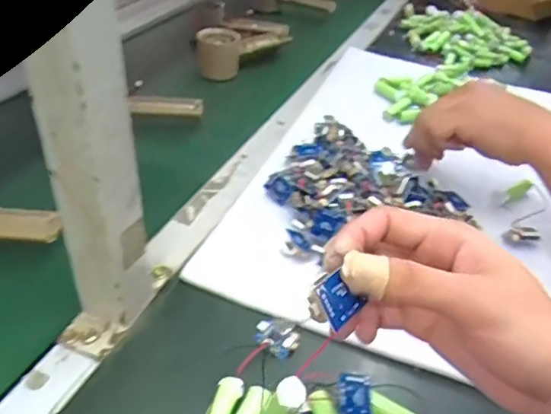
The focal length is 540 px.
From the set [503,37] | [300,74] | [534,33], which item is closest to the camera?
[503,37]

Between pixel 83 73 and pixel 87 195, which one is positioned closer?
pixel 83 73

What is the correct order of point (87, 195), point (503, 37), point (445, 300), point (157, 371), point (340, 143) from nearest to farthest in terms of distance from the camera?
1. point (445, 300)
2. point (87, 195)
3. point (157, 371)
4. point (340, 143)
5. point (503, 37)

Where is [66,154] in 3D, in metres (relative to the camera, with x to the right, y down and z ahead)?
(-0.123, -0.031, 0.320)

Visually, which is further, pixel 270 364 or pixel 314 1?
pixel 314 1

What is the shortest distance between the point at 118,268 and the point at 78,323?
0.061m

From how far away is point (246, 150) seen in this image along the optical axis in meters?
0.618

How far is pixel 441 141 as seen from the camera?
0.509 metres

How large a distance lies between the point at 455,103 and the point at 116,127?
0.969ft

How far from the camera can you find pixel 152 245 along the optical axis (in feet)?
1.591

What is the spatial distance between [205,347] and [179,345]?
2.1 centimetres

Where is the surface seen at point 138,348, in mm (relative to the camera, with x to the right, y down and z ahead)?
(-108, 112, 429)

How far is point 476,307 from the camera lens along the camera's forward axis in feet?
0.747

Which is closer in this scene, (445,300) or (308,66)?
(445,300)

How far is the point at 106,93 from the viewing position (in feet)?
1.008

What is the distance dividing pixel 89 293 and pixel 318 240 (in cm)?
19.1

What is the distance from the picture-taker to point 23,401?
351 mm

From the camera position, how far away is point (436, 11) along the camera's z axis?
94.9cm

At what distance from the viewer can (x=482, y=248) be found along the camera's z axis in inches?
9.97

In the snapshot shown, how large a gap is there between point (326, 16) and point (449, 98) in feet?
1.795

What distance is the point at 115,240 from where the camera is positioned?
1.200ft

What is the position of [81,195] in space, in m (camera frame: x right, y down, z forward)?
(-0.120, -0.007, 0.335)

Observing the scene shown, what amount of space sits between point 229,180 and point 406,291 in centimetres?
35.5
